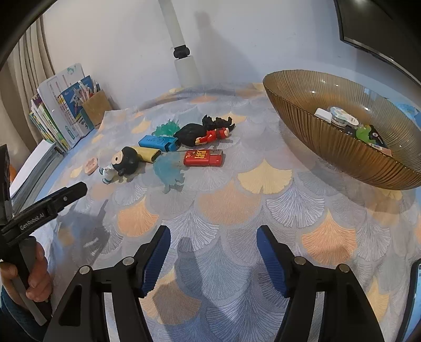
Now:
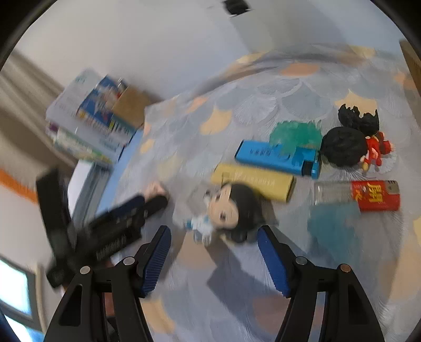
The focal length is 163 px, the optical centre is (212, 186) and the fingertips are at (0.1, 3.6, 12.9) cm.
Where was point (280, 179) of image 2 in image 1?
[152, 150]
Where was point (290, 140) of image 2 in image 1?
[165, 133]
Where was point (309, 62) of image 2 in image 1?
[213, 95]
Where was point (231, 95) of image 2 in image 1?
[155, 112]
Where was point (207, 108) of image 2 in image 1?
[140, 119]
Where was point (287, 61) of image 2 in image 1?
[200, 94]
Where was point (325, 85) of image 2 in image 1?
[211, 108]
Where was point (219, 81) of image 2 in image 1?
[153, 103]
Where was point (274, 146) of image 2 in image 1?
[158, 137]
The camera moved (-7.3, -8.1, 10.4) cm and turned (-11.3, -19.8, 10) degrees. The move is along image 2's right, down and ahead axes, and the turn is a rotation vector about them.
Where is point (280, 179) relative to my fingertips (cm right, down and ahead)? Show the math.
Same point in image 1: (152, 150)
Lens distortion: too large to triangulate
Depth ≈ 12.0 cm
Right of the camera ≈ 5.3 cm
Down from the camera ≈ -0.5 cm
From the fingertips = (right, down, depth) - fingertips = (5.3, -0.5, 12.0) - (0.1, 3.6, 12.9) = (5.2, -4.1, -0.9) cm
Between the fingers? no
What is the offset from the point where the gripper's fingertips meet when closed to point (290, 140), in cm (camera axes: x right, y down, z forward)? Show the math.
Same point in image 1: (165, 133)
Lens distortion: too large to triangulate
Depth ≈ 11.6 cm
Right of the camera ≈ 6.2 cm
Down from the camera ≈ -3.6 cm
From the fingertips = (right, down, depth) - fingertips = (6.2, -3.6, 11.6) - (0.1, 3.6, 12.9) = (6.1, -7.2, -1.3) cm
Between the fingers? no
